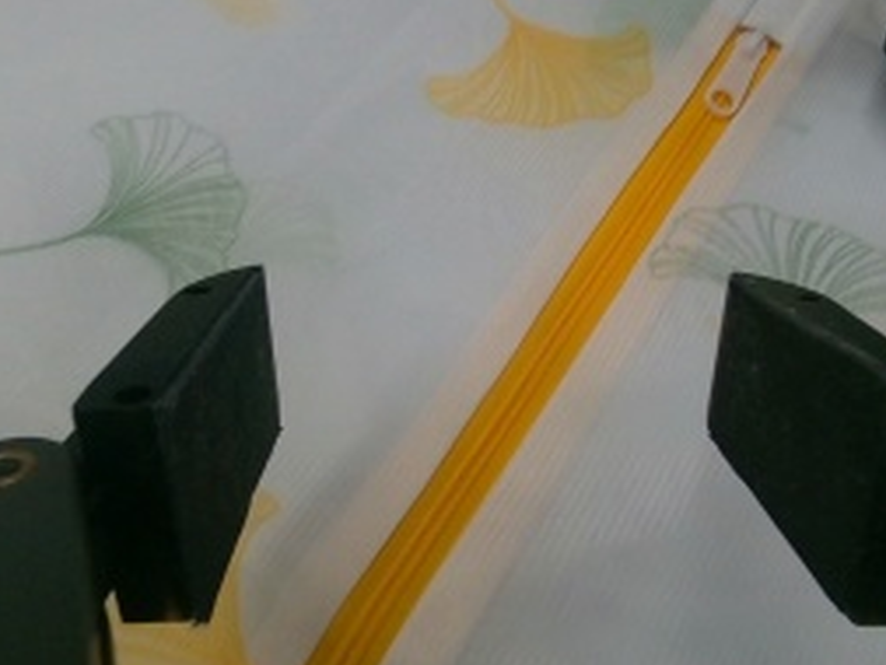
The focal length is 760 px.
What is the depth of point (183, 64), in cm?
17.3
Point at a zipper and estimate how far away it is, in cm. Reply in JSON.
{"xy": [348, 652], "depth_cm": 12.2}
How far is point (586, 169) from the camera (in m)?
0.16
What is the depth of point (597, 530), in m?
0.13
